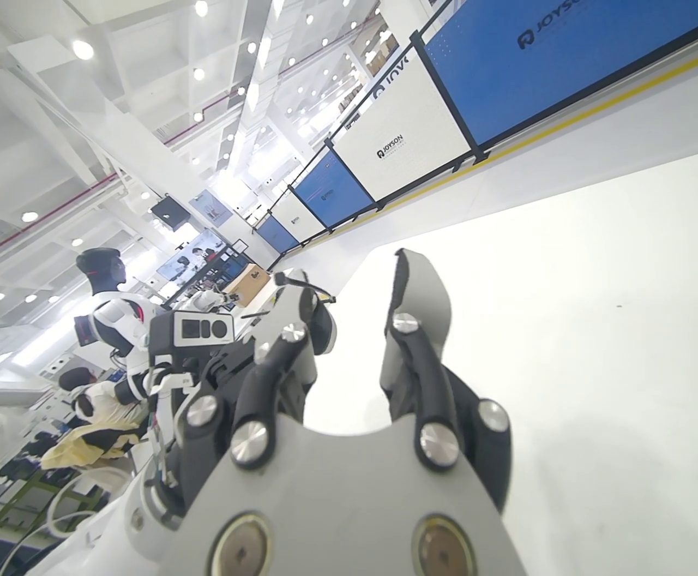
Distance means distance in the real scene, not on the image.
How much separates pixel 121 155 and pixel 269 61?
3.335 meters

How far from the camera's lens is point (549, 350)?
0.821 ft

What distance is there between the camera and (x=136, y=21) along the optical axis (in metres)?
3.412

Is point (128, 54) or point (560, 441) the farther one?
point (128, 54)

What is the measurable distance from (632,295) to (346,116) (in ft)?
9.611

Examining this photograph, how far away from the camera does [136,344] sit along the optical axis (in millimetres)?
1284

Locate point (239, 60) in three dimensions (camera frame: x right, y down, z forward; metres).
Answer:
(-2.379, -4.414, 4.964)

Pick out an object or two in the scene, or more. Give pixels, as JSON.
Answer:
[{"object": "zip tie", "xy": [294, 281]}]

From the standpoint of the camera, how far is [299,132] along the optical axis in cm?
564.5

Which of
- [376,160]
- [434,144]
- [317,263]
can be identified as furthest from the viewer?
[317,263]

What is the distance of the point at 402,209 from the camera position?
266.2cm

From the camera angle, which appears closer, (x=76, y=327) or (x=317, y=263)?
(x=76, y=327)

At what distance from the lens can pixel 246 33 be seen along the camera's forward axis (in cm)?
457.1

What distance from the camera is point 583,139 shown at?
145.4 centimetres

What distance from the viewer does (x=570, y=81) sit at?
5.318 feet

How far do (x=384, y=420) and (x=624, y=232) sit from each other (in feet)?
1.173

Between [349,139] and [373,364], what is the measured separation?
2.848 meters

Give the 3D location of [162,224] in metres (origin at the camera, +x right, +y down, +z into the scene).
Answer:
(-4.117, -1.100, 5.162)
